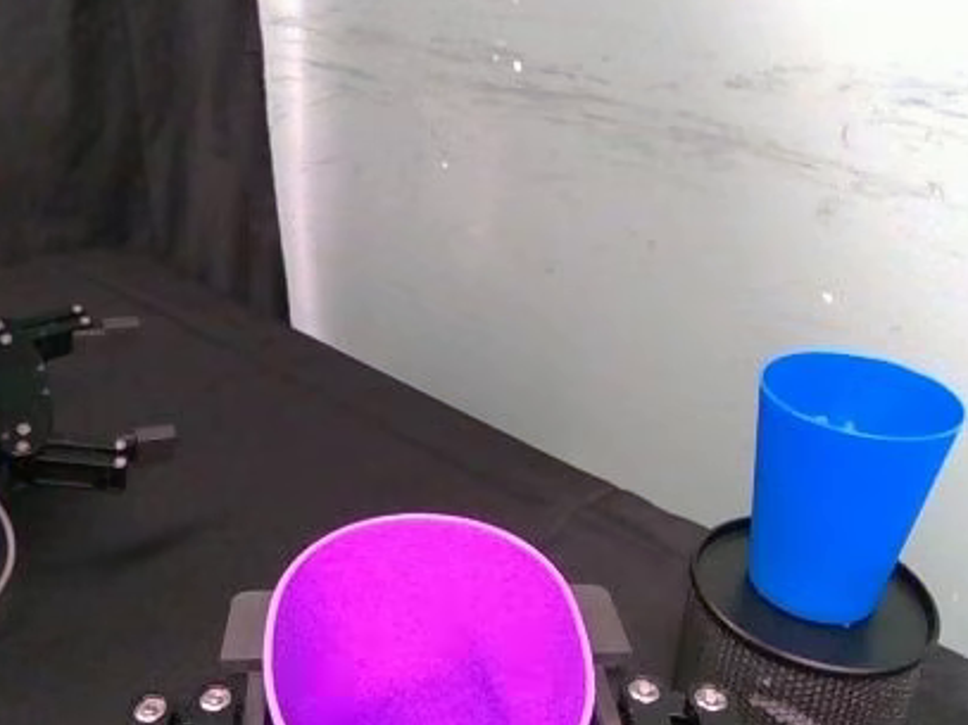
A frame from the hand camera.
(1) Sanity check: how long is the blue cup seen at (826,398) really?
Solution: Approximately 9.5cm.
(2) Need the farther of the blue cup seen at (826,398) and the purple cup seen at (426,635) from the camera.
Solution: The blue cup lies farther out.
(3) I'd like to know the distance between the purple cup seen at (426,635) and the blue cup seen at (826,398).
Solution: Roughly 23.8cm.
